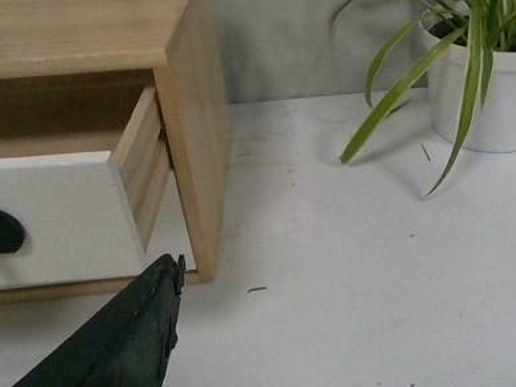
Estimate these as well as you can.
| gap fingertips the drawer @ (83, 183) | 21.6 centimeters |
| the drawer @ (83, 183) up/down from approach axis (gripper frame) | down 8.6 centimeters |
